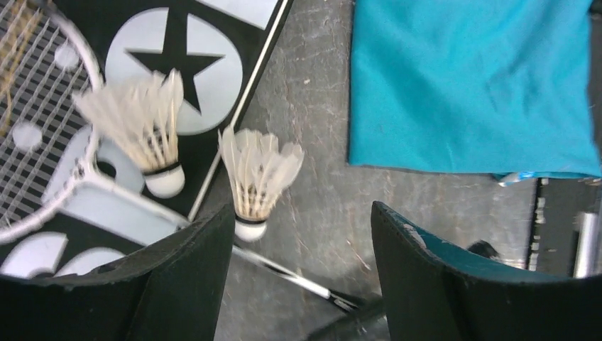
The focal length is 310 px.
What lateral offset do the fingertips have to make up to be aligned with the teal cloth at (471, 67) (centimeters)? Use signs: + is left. -14.0
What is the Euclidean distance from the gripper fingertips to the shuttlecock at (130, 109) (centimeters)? 12.5
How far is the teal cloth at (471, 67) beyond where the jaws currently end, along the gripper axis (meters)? 0.146
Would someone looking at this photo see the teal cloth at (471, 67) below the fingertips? no
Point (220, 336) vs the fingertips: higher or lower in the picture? lower
